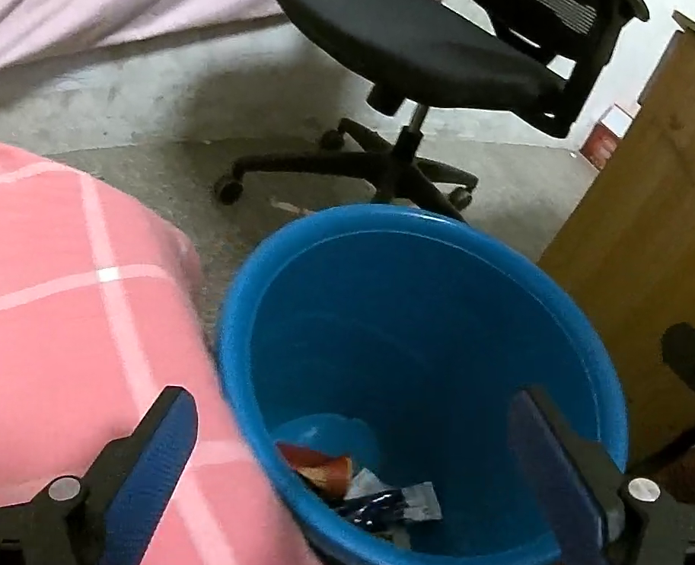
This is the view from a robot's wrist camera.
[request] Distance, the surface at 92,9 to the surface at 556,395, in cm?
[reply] 95.3 centimetres
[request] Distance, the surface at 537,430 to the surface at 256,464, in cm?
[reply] 11.3 centimetres
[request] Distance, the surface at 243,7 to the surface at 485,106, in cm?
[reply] 61.1 centimetres
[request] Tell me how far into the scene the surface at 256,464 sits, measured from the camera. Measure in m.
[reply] 0.168 metres
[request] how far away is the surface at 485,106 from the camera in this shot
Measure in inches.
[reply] 21.8 inches
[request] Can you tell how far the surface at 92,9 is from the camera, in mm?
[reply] 681 millimetres
